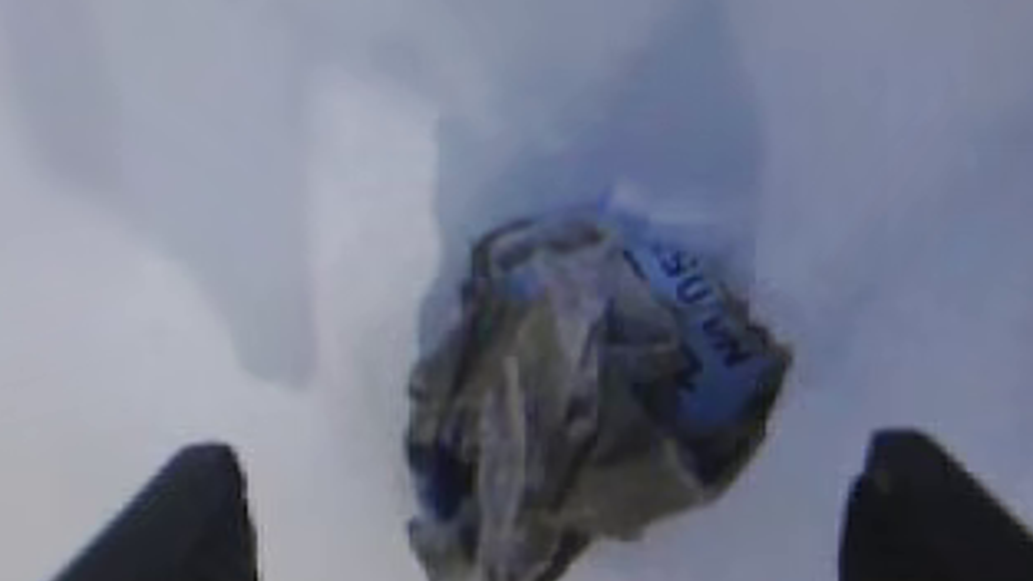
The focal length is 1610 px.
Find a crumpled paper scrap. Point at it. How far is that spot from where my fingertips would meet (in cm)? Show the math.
Where the fingertips would meet: at (535, 484), depth ~ 12.1 cm
Crumpled paper scrap: at (579, 410), depth ~ 12.6 cm
Forward = object depth - fingertip depth = 12.6 - 12.1 = 0.5 cm
Right of the fingertips ~ 0.3 cm
Down from the fingertips ~ -0.5 cm
Distance = sqrt(forward**2 + right**2 + down**2) = sqrt(0.5**2 + 0.3**2 + (-0.5)**2) = 0.8 cm
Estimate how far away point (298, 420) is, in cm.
14.3
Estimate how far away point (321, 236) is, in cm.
13.6
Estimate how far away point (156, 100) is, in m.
0.133
